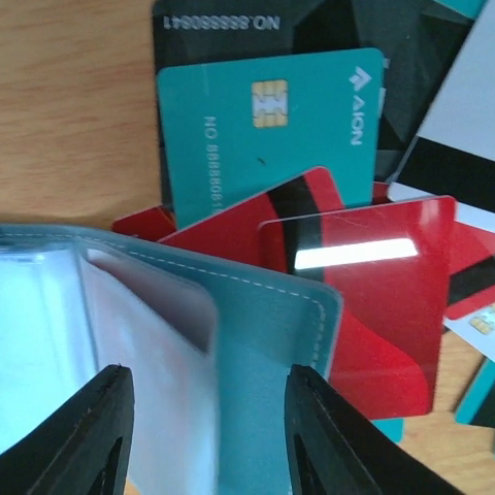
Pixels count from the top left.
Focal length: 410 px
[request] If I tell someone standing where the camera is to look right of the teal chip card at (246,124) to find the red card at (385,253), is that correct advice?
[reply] yes
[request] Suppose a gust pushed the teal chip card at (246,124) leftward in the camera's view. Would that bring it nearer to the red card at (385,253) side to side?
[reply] no
